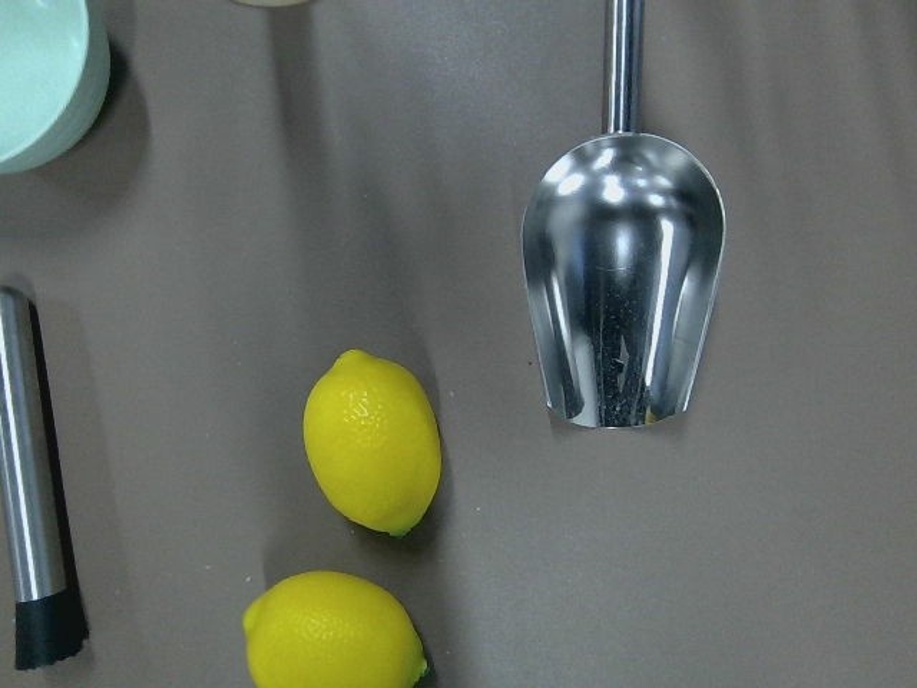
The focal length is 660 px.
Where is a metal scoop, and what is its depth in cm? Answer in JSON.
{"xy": [623, 287], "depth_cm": 32.7}
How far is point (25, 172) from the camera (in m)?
0.39
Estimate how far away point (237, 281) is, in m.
0.37
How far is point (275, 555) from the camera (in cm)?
36.7
